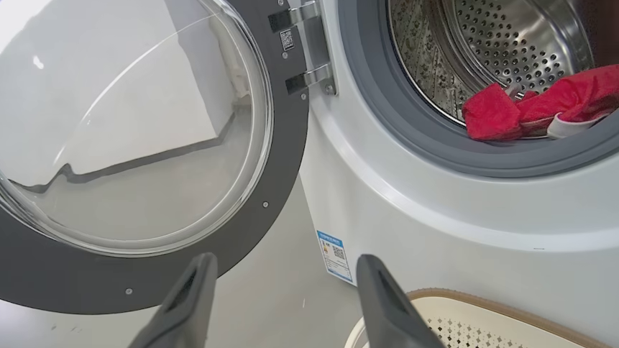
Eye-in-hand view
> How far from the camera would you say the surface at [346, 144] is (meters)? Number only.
0.536
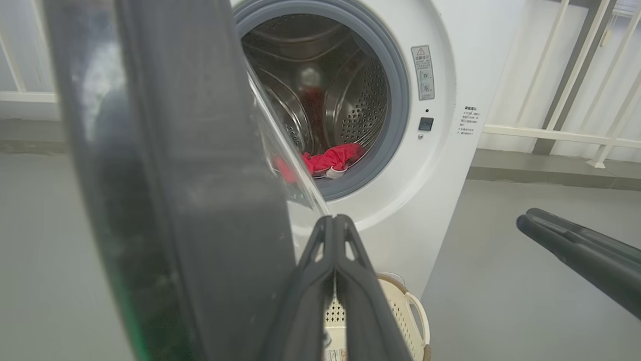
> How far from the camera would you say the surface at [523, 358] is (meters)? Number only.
0.578
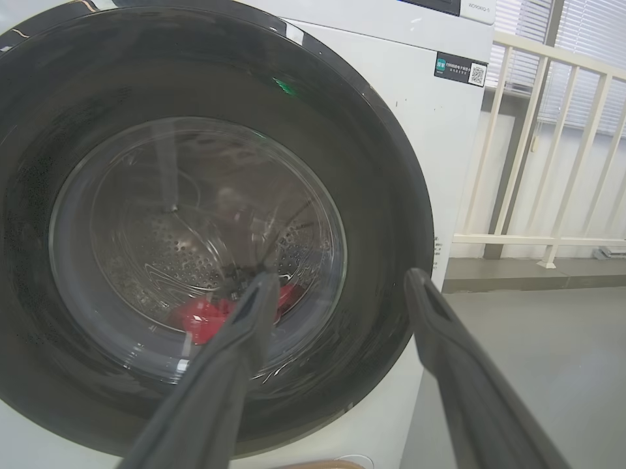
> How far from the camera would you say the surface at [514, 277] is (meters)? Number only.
1.443
